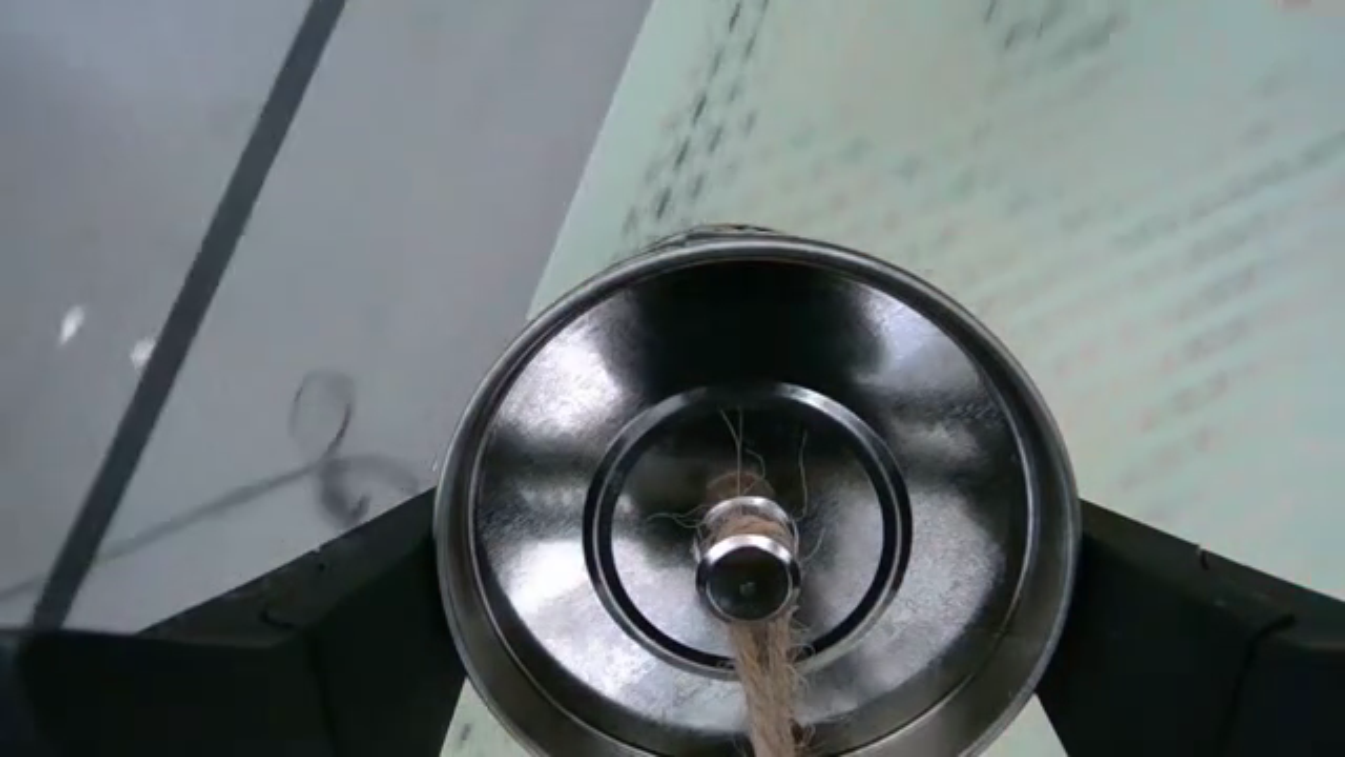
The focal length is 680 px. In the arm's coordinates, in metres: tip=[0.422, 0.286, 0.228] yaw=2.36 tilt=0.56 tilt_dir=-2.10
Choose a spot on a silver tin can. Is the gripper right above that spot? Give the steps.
Silver tin can: pixel (755, 495)
Where the gripper would land: (740, 503)
Error right in the image: about 0.003 m
Error up in the image: about 0.000 m
Image right, in the arm's axes = (cos(yaw), sin(yaw)) = (cos(2.36), sin(2.36)) = (-0.710, 0.704)
Image up, in the arm's axes = (-sin(yaw), cos(yaw)) = (-0.704, -0.710)
Move = error right * image right + error up * image up = 0.003 * (-0.710, 0.704) + 0.000 * (-0.704, -0.710) = (-0.002, 0.002) m
Target = tip + move = (0.422, 0.286) + (-0.002, 0.002) = (0.420, 0.288) m
Distance to move = sqrt((-0.002)^2 + 0.002^2) = 0.003 m
Lined up (within 0.02 m)? 0.003 < 0.02, so yes
